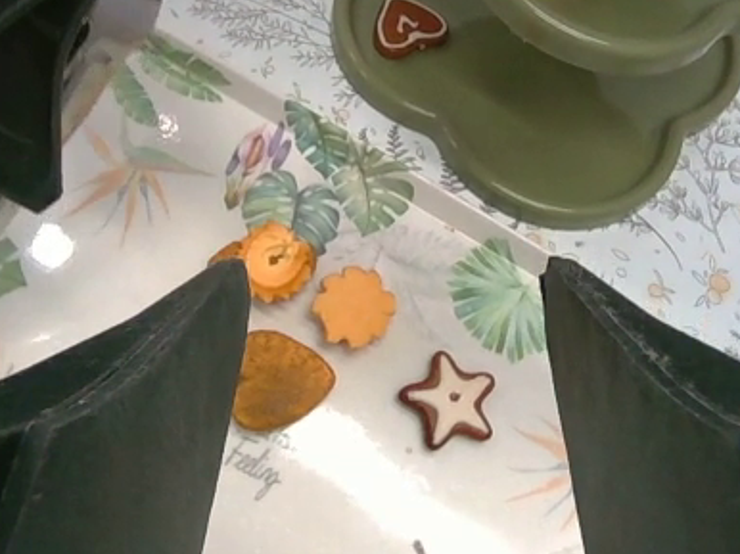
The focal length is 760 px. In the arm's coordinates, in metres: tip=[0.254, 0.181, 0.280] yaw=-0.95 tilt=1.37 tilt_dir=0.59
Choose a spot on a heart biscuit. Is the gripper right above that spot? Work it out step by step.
Heart biscuit: pixel (405, 23)
Going straight down, the gripper lands at: (338, 461)
Offset right in the image ≈ 0.033 m
Offset up in the image ≈ 0.269 m
Image right, in the arm's axes = (cos(yaw), sin(yaw)) = (cos(-0.95), sin(-0.95)) = (0.582, -0.813)
Image up, in the arm's axes = (-sin(yaw), cos(yaw)) = (0.813, 0.582)
Move = offset right × image right + offset up × image up = 0.033 × (0.582, -0.813) + 0.269 × (0.813, 0.582) = (0.238, 0.130) m
New position = tip + move = (0.254, 0.181) + (0.238, 0.130) = (0.492, 0.311) m
Distance to move = √(0.238² + 0.130²) = 0.271 m
Lined up (within 0.02 m)? 0.271 ≥ 0.02, so no
